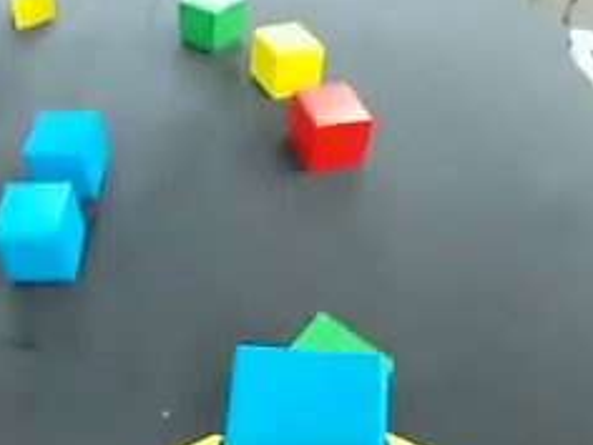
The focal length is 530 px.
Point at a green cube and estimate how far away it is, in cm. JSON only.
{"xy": [212, 11], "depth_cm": 29.7}
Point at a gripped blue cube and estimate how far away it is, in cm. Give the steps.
Pixel: (307, 413)
Edge pixels: (227, 422), (385, 434)
Span in pixels = sqrt((385 - 227)**2 + (434 - 422)**2) = 158 px
Actual span ~ 3.0 cm
Depth = focal length * actual span / span in pixels = 530 * 3.0 / 158 = 10.1 cm
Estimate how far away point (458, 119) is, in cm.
30.4
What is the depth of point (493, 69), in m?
0.350
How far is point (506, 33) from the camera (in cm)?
38.8
